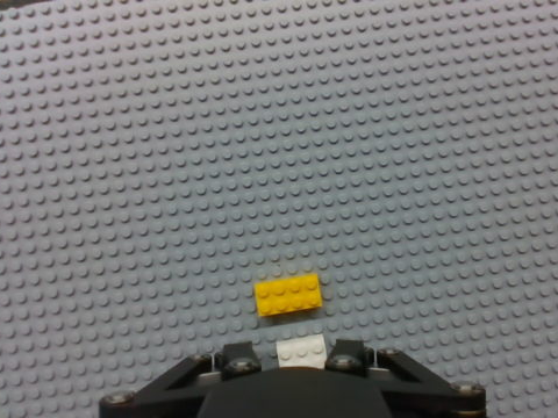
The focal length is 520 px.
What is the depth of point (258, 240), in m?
0.27
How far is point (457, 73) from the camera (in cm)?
27.7
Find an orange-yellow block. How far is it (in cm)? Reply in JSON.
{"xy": [287, 295], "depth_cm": 26.3}
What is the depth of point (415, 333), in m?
0.27
